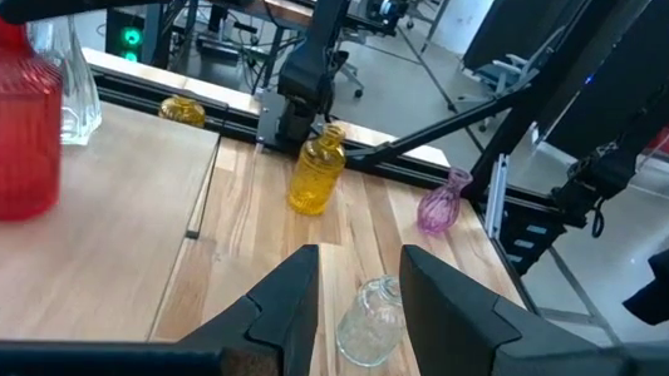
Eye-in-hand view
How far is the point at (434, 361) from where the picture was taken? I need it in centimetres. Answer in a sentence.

Along the camera's viewing axis, the point at (434, 361) is 8 cm out.

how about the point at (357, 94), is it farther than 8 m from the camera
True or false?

False.

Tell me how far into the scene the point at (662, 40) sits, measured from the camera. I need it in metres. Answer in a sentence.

In this image, the depth of the point at (662, 40) is roughly 3.34 m.

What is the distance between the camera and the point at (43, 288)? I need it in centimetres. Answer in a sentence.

Seen from the camera, the point at (43, 288) lies at a depth of 22 cm.

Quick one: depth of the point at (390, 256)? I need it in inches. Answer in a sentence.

From where the picture was taken, the point at (390, 256) is about 23 in away.

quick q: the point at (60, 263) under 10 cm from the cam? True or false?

False.

